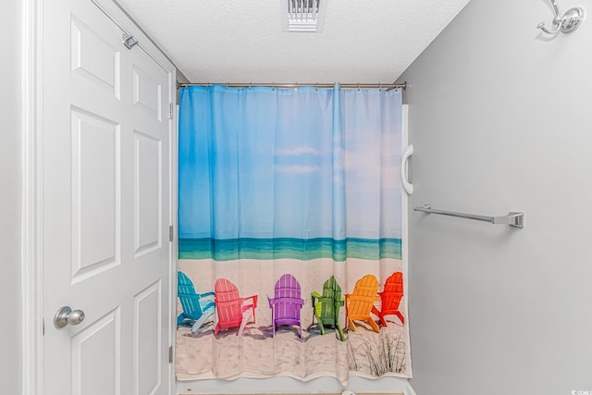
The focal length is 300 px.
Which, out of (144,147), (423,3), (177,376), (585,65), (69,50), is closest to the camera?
(585,65)

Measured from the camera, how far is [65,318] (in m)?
1.02

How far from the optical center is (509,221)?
3.42ft

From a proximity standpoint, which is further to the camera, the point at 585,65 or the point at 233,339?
the point at 233,339

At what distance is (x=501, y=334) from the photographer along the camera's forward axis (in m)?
1.13

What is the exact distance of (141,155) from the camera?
158 centimetres

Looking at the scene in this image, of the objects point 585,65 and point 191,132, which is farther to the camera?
point 191,132

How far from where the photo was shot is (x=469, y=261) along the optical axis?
51.9 inches

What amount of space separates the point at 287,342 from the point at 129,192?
1421 mm

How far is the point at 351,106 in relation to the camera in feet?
6.87

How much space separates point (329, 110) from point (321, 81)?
0.26 meters

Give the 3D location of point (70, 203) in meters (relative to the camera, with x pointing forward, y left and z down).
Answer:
(1.08, 0.80, 0.02)

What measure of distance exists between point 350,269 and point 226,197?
3.26ft

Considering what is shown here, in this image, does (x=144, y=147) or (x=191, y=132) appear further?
(x=191, y=132)

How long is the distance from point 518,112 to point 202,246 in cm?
186

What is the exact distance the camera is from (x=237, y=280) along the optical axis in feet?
6.88

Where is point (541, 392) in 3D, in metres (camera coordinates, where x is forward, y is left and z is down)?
(0.95, -0.77, 0.61)

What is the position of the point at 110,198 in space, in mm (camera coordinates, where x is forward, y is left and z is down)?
(1312, 804, 4)

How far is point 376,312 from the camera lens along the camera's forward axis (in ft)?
6.88

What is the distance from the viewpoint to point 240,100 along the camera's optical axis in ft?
6.82

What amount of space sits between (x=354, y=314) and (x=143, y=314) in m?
1.32

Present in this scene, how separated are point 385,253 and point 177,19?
1.84 metres

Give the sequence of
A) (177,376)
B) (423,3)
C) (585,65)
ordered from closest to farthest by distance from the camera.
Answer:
(585,65)
(423,3)
(177,376)
